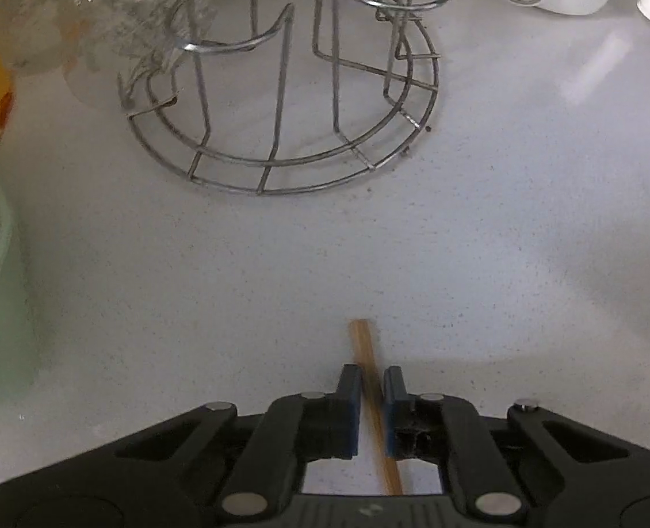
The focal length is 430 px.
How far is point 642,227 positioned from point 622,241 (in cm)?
2.3

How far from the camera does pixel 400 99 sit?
0.20m

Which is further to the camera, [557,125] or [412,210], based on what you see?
[557,125]

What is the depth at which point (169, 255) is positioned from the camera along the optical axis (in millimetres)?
172

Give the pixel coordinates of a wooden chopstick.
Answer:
[368, 368]

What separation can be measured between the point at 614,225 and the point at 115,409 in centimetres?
25.8

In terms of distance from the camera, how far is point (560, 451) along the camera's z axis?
66 mm

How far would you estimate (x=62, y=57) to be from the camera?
0.645 ft

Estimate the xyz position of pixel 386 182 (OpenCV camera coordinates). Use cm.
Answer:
(2.7, -3.7, 18.9)

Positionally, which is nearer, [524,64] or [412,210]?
[412,210]

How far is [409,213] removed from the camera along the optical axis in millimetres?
186

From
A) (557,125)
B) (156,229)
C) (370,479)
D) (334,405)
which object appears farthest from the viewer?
(557,125)

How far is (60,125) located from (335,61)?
148 mm

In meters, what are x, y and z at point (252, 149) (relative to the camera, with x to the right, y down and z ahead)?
(-0.033, -0.051, 0.187)

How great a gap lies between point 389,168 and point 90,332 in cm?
14.9

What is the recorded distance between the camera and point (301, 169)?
18.7 cm

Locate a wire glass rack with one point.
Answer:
[281,105]

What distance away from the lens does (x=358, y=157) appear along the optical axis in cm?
19.1

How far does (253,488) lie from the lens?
62 millimetres

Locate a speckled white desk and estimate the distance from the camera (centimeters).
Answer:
(489,214), 19.0 centimeters
